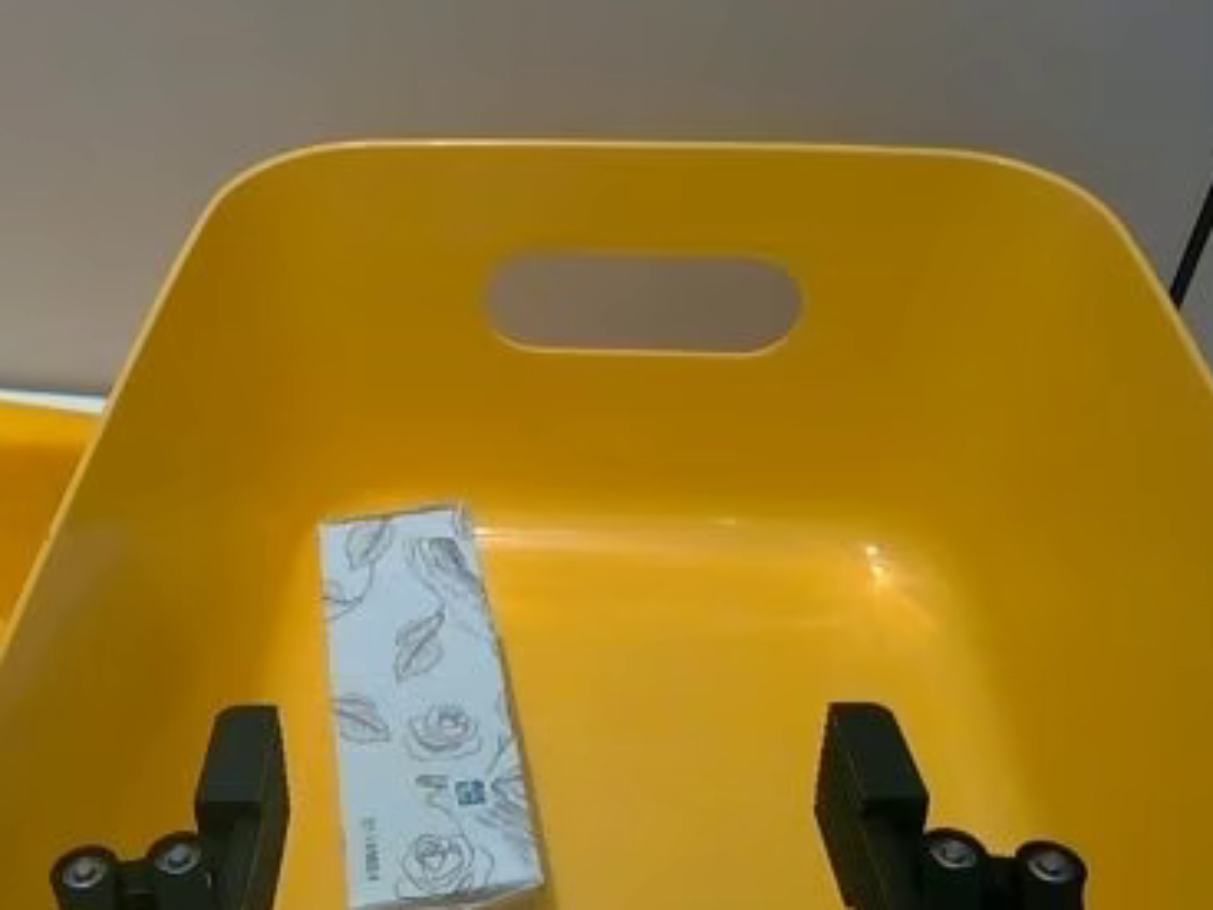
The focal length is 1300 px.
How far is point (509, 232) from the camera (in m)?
0.319
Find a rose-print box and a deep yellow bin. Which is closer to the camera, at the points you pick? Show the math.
Rose-print box: pixel (423, 750), depth: about 24.3 cm
Deep yellow bin: pixel (1066, 522), depth: about 29.1 cm
Compare the depths: 24.3 < 29.1
Closer to the camera: rose-print box
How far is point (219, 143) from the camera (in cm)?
35.9
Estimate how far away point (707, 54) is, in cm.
31.8
